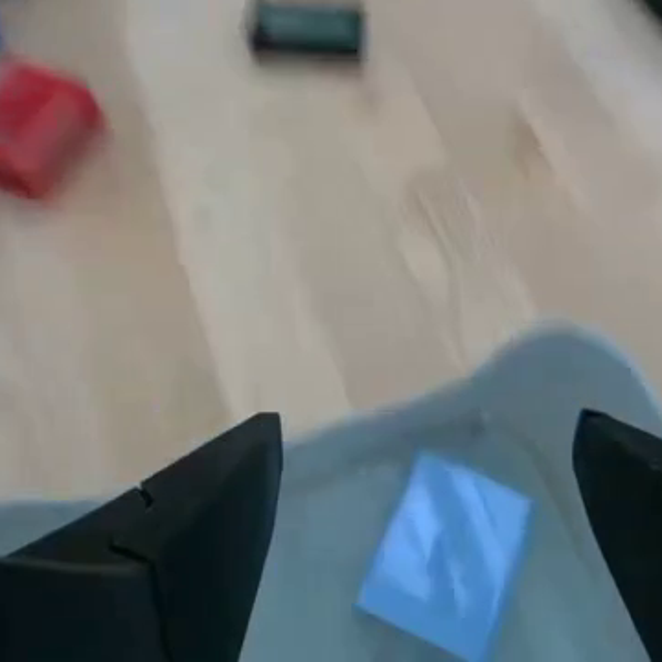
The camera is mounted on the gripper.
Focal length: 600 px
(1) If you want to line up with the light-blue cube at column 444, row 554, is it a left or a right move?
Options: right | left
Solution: right
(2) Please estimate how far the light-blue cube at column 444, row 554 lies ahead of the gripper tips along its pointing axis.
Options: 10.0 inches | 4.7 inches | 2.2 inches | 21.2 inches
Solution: 2.2 inches
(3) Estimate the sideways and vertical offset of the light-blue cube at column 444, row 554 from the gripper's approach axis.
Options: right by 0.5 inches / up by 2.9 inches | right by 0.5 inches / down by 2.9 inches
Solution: right by 0.5 inches / down by 2.9 inches
